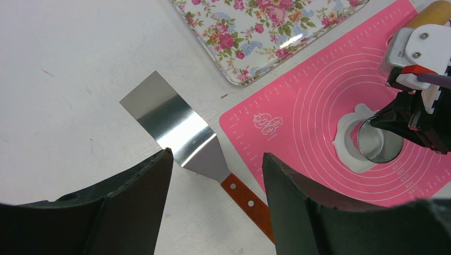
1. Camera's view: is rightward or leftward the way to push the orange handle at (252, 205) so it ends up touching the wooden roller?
rightward
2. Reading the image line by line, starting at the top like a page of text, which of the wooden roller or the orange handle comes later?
the orange handle
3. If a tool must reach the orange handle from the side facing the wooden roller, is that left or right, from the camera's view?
right
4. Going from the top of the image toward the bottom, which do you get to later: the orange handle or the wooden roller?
the orange handle
